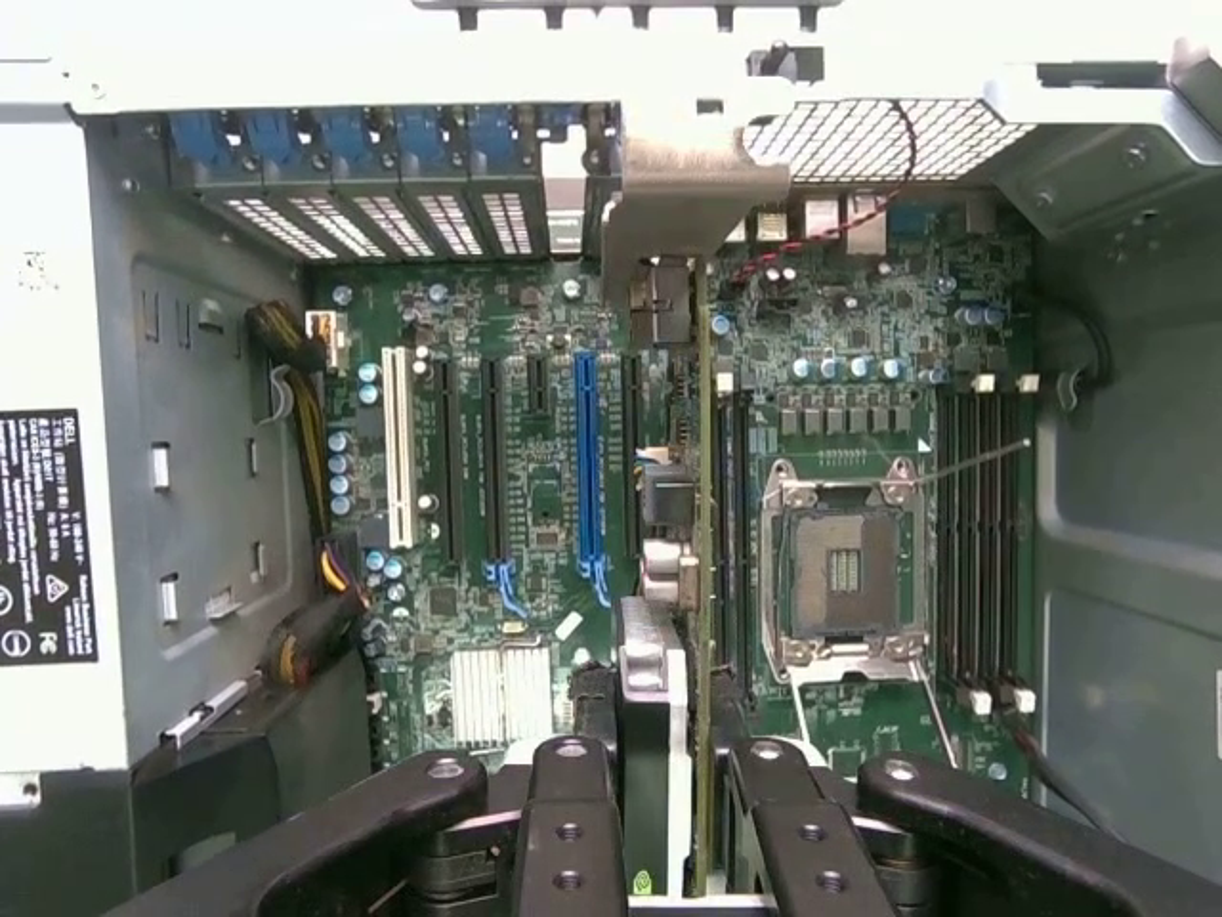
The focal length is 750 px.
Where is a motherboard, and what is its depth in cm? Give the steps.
Position in the image: (516, 447)
Opposite edges: (332, 504), (1029, 498)
Size in pixels = sqrt((1029 - 332)^2 + (504 - 498)^2) = 697 px
True size: about 31.7 cm
Distance from the camera = focal length * true size / size in pixels = 750 * 31.7 / 697 = 34.1 cm
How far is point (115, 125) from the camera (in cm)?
19.6
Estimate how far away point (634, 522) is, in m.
0.335
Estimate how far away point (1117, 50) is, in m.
0.204
